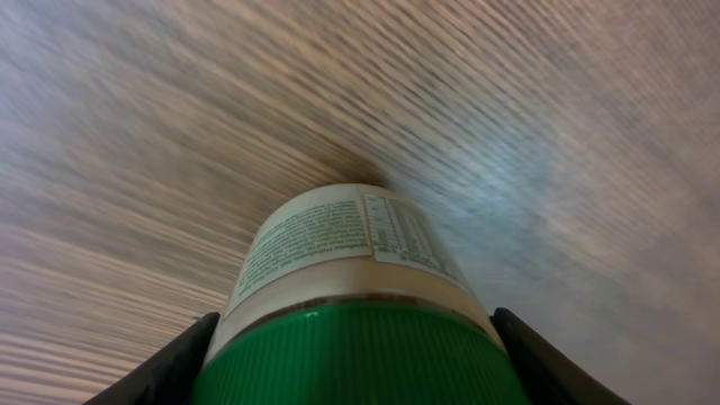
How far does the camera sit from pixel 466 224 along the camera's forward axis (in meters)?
0.148

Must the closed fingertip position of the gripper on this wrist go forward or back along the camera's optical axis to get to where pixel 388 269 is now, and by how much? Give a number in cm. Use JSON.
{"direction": "back", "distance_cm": 1.7}

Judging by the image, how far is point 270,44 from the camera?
0.348 feet

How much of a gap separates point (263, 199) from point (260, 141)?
2.1cm

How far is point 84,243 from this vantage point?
122 mm

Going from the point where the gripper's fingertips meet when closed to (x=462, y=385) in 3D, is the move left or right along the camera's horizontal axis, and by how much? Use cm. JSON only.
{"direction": "right", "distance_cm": 1.8}

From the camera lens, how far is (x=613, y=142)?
0.144 meters

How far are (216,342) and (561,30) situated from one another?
13.7cm

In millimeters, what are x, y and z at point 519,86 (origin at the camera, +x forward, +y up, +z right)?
(126, 41, 55)

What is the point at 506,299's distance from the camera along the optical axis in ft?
0.566

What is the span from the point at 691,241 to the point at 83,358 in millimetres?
279

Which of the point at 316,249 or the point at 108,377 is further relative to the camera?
the point at 108,377

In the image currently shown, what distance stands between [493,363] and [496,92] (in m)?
0.092

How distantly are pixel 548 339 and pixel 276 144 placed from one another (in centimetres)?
17.3

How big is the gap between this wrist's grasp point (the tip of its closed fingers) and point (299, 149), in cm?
6.1

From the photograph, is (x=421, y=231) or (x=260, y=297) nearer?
(x=260, y=297)

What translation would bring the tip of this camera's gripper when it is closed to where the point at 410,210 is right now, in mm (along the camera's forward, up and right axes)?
(27, 31, 17)

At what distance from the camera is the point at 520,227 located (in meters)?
0.154

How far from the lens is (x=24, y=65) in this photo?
97mm

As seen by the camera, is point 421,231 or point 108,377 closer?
point 421,231

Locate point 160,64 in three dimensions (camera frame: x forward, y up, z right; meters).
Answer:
(0.103, 0.039, -0.057)

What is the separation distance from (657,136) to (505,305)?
0.096m

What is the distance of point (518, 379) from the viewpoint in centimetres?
6.8

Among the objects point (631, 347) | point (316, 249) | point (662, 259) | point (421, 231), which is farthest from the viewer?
point (631, 347)

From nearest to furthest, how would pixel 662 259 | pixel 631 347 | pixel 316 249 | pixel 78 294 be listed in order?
pixel 316 249, pixel 78 294, pixel 662 259, pixel 631 347

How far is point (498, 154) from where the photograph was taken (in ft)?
0.448

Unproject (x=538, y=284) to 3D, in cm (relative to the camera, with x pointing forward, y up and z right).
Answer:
(17.2, -3.8, 8.4)
